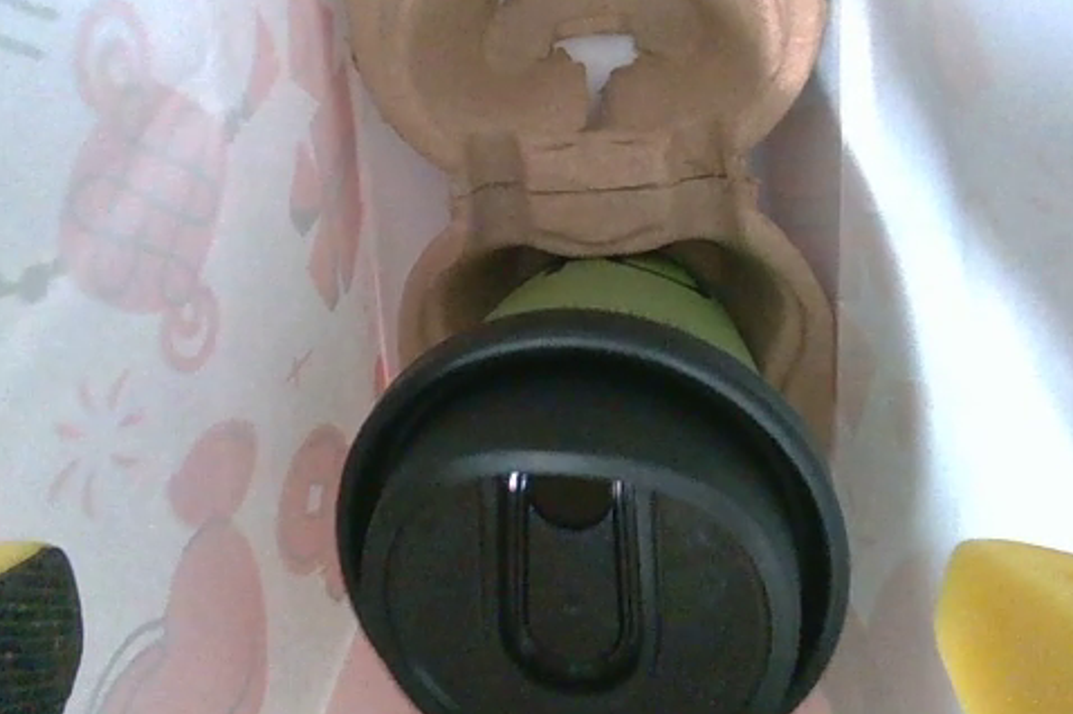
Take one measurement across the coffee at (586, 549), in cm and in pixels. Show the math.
True size ~ 7.8 cm
Edges: (382, 657), (799, 438)
Apparent size = sqrt((799 - 382)**2 + (657 - 438)**2) = 471 px
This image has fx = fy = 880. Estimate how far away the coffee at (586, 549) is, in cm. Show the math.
Depth = focal length * true size / apparent size = 880 * 7.8 / 471 = 14.6 cm
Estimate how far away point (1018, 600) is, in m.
0.08
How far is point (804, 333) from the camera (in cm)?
20.3
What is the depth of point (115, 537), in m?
0.13
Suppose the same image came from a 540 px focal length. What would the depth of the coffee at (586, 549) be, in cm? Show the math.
Depth = focal length * true size / apparent size = 540 * 7.8 / 471 = 8.9 cm
